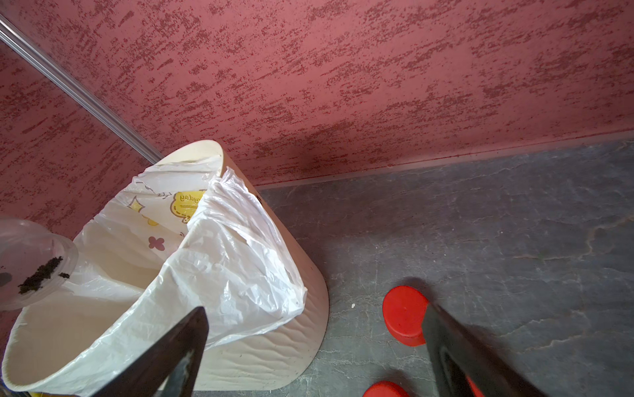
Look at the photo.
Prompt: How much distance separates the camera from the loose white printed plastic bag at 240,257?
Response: 186 mm

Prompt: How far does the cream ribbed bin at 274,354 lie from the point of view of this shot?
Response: 278 mm

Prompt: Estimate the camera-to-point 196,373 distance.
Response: 88 mm

